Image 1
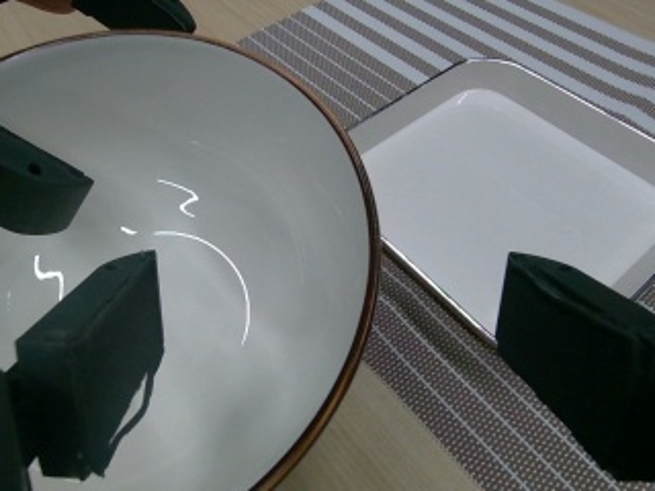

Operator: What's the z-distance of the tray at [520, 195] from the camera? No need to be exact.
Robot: 24 centimeters.
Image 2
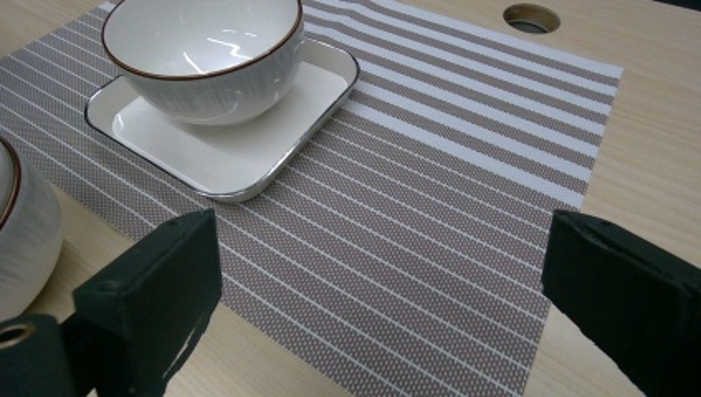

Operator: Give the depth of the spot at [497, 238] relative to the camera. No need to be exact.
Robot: 20 centimeters.
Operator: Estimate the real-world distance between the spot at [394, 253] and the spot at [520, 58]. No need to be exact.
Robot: 21 centimeters.
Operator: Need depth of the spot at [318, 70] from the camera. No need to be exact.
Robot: 28 centimeters.
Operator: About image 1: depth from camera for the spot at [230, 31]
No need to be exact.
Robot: 33 centimeters.
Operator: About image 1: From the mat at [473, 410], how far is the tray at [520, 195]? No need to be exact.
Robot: 12 centimeters.
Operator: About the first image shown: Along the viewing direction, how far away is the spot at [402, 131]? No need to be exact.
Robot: 27 centimeters.
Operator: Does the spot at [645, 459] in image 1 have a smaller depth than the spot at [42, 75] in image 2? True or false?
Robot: True.
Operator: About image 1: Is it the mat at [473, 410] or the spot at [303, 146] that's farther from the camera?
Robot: The mat at [473, 410].
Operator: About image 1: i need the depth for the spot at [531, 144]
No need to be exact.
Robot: 26 centimeters.
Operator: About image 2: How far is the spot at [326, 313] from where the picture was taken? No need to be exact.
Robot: 18 centimeters.
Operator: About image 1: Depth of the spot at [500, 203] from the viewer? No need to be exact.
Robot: 24 centimeters.
